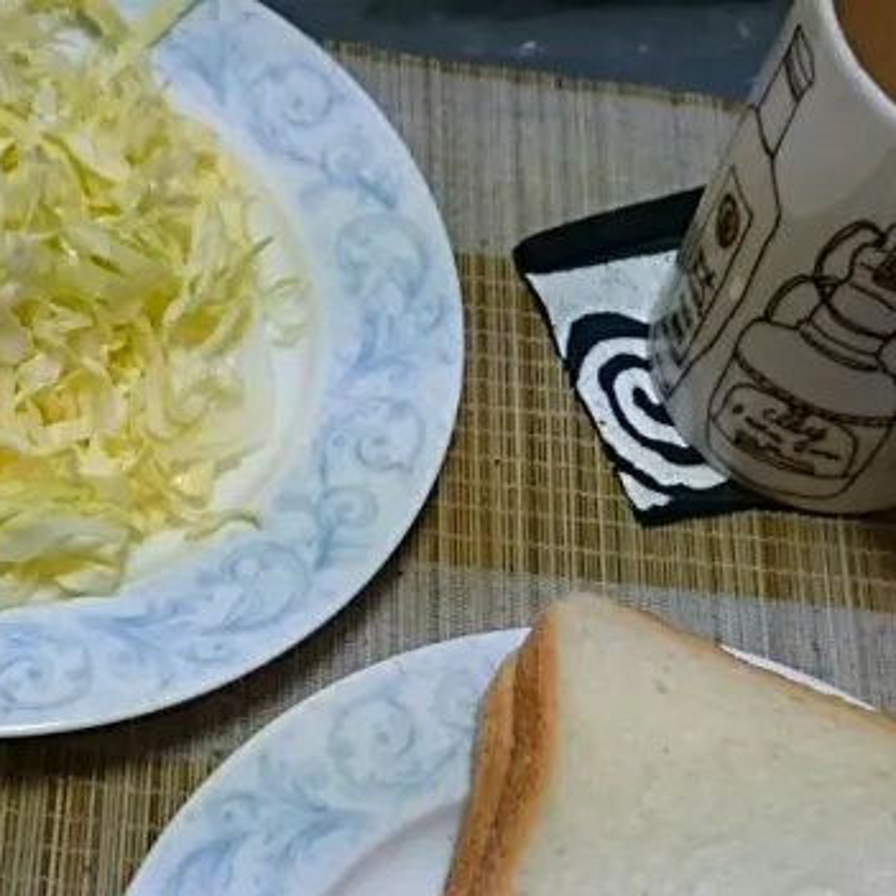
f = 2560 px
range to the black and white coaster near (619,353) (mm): 546
